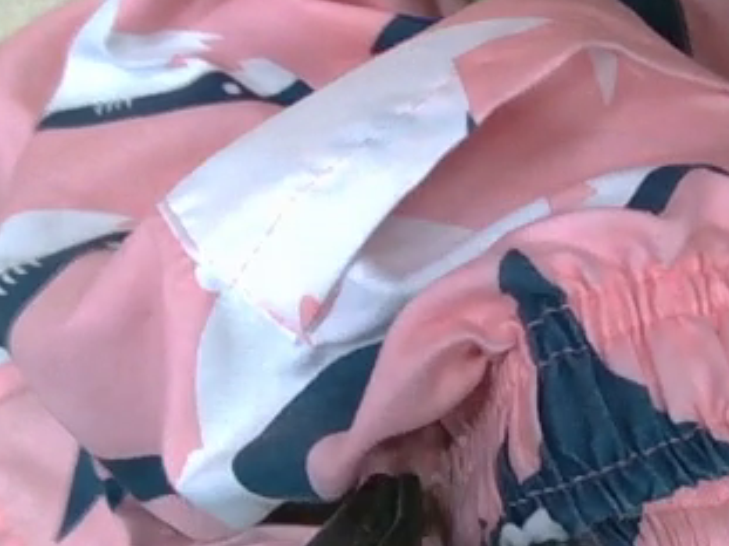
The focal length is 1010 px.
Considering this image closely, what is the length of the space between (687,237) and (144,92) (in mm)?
165

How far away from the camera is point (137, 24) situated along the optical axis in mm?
253

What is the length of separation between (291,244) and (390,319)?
0.054ft

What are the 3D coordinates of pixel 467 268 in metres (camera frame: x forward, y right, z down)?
(0.132, 0.014, -0.001)

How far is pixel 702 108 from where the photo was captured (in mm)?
138

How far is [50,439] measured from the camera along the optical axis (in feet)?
0.929

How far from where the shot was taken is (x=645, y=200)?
0.131 metres

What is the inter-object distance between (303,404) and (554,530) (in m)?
0.039

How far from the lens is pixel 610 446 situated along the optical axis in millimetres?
124

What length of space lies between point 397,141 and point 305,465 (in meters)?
0.046

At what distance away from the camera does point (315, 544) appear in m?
0.110

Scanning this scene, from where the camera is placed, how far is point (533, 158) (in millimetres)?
141

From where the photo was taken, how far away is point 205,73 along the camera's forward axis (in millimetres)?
259

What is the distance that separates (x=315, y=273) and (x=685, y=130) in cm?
5.5

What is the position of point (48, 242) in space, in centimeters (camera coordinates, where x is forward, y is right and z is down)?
(22.9, -6.6, -0.6)

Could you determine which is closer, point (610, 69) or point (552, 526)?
point (552, 526)

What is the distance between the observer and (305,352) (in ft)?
0.451

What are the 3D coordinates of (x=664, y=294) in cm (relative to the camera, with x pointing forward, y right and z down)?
(12.7, 3.9, 0.3)

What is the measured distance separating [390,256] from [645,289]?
0.035m
